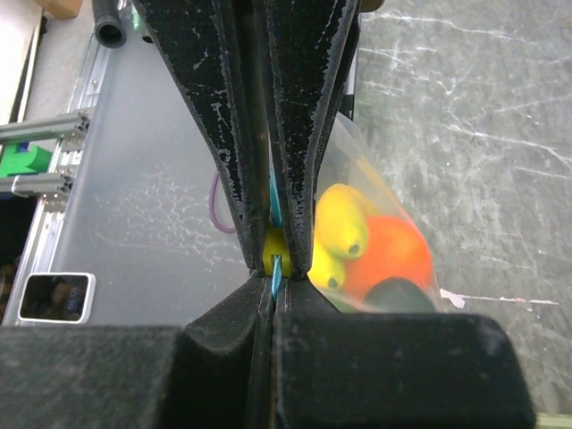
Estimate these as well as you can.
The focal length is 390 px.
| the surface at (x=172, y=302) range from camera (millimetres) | 536 |
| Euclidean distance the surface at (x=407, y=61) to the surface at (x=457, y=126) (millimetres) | 117 |
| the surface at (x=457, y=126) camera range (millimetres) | 448 |
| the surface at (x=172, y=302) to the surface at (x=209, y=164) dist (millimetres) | 205 |
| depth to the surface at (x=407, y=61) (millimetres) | 498 |
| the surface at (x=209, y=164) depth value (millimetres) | 580 |
